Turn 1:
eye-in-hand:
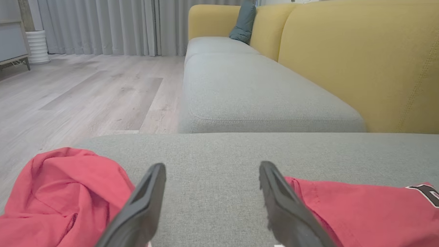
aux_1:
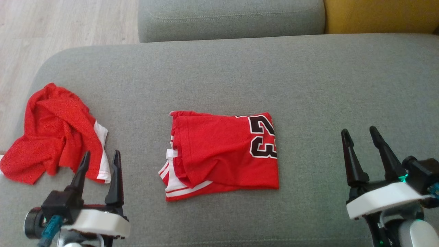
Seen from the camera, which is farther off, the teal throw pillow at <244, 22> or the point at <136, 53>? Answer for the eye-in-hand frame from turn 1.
The point at <136, 53> is the farther one.
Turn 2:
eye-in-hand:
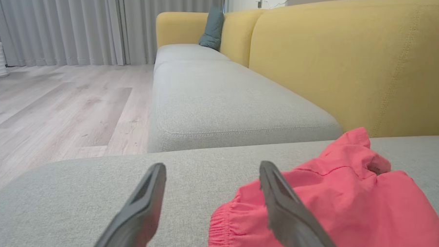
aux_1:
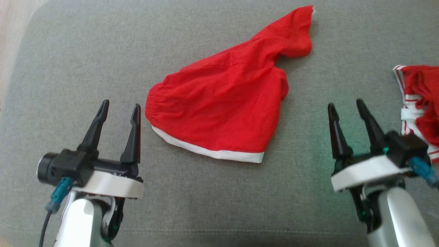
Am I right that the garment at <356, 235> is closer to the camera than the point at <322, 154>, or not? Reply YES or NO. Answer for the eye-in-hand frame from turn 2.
YES
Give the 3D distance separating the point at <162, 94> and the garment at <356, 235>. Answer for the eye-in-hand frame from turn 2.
I'd say 30.0 inches.
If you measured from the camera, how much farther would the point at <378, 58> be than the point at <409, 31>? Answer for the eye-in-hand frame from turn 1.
4.0 inches.
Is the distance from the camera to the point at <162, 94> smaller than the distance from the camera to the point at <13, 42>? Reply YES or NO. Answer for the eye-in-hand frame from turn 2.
YES
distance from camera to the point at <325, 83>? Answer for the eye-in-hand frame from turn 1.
41.5 inches or so.
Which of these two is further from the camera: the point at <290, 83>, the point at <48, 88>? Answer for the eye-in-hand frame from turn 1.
Probably the point at <48, 88>.
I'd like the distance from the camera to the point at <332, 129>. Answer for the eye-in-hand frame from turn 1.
Approximately 27.8 inches.
